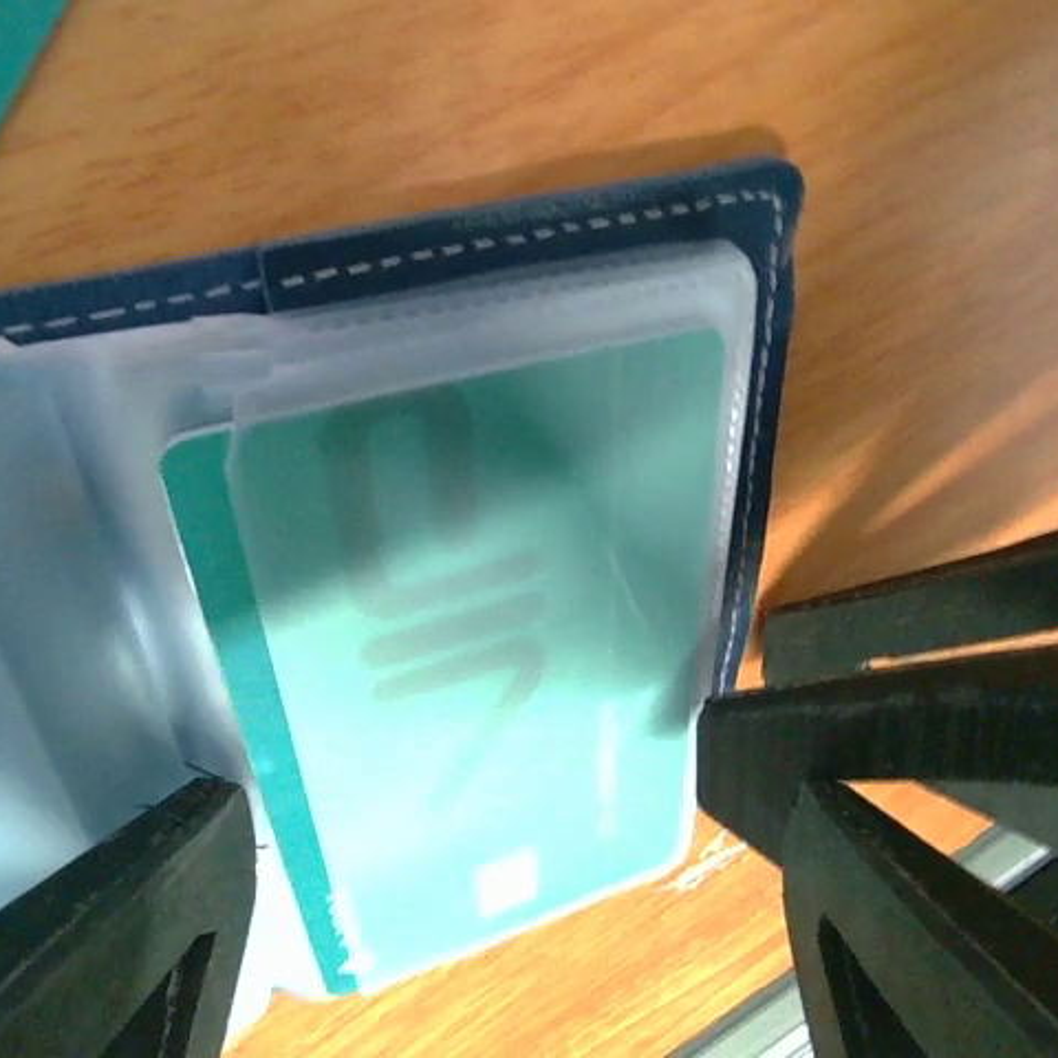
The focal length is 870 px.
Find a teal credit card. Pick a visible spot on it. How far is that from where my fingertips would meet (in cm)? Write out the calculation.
Where the fingertips would meet: at (519, 828), depth ≈ 9.5 cm
Teal credit card: at (455, 578), depth ≈ 8.6 cm
Ahead = object depth − fingertip depth = 8.6 − 9.5 = -0.9 cm
Right of the fingertips ≈ -0.6 cm
Down from the fingertips ≈ -2.8 cm
Distance = √(ahead² + right² + down²) = √((-0.9)² + (-0.6)² + (-2.8)²) = 3.0 cm
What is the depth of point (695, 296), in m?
0.083
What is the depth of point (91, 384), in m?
0.067
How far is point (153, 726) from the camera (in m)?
0.083
